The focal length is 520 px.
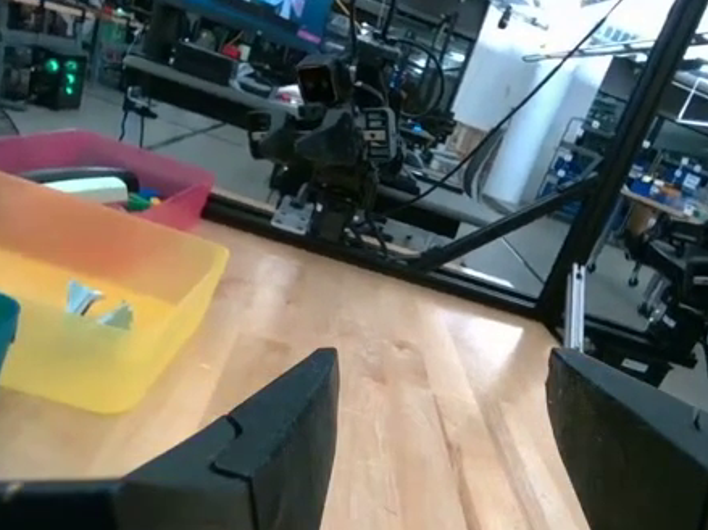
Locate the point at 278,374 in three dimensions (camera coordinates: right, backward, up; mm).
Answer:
(-62, -439, -91)

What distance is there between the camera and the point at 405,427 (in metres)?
0.421

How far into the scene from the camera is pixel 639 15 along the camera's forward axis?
4059mm

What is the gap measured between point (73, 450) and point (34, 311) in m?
0.082

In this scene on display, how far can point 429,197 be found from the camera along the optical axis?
1110 mm

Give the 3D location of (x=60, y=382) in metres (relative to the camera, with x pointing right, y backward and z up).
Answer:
(-0.179, -0.329, -0.072)

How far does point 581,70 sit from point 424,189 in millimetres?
3919

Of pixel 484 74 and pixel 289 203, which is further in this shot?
pixel 484 74

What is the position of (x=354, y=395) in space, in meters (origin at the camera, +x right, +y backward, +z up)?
(0.001, -0.445, -0.111)

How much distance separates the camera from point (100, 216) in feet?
1.556

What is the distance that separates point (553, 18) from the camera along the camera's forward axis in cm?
435.3

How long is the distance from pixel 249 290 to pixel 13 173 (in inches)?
10.79

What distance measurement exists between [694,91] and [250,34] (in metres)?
4.705

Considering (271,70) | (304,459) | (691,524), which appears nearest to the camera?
(691,524)

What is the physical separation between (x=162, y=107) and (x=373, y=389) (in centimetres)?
86.4

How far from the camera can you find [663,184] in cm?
439.0

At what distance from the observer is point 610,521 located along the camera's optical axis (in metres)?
0.077

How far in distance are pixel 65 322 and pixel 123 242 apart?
0.183 meters

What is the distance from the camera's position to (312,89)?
59.4cm

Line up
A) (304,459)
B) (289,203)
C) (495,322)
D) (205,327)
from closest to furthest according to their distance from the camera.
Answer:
(304,459) < (205,327) < (495,322) < (289,203)

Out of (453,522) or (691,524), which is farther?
(453,522)

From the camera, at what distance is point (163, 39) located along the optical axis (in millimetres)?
1042

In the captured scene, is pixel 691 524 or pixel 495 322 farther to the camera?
pixel 495 322
